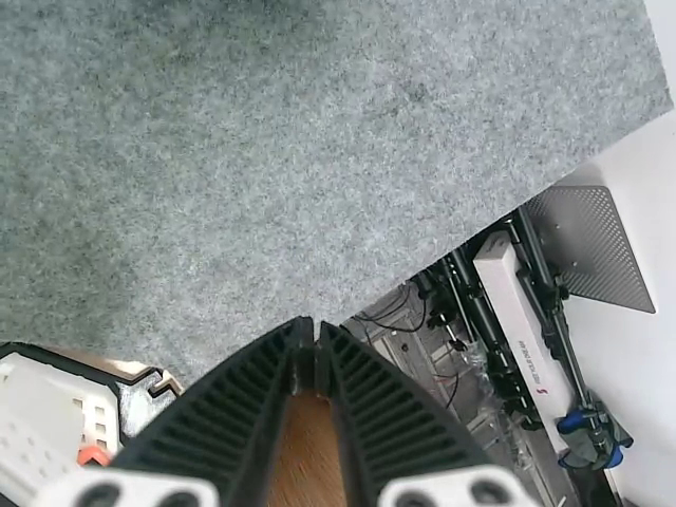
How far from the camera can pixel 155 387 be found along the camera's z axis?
26.4 centimetres

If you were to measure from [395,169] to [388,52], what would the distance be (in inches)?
2.67

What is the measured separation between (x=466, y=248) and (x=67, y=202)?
1.004 metres

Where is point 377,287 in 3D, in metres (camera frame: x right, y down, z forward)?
(0.019, 0.022, 0.305)

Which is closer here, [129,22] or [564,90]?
[129,22]

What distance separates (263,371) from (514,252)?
1051 mm

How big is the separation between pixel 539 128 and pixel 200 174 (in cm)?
22.8

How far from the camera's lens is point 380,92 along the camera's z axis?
0.283 metres

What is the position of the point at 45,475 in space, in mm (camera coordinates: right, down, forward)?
(-105, 77, 165)

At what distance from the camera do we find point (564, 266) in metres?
1.066

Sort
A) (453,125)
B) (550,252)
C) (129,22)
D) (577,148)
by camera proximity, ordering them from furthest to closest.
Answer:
(550,252), (577,148), (453,125), (129,22)

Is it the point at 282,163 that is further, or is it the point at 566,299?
the point at 566,299

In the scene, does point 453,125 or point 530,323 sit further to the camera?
point 530,323

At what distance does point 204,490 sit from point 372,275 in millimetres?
235

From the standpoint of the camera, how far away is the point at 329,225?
0.937 feet

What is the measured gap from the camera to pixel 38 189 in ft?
0.745

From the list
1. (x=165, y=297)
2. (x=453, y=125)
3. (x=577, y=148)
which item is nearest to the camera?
(x=165, y=297)

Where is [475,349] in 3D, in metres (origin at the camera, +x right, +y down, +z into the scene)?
(0.329, 0.246, 1.234)

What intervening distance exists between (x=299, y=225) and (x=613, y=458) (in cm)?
114.9

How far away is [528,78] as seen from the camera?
319mm

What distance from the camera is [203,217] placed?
0.257 m

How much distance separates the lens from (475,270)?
3.769ft

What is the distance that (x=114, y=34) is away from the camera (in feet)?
0.749
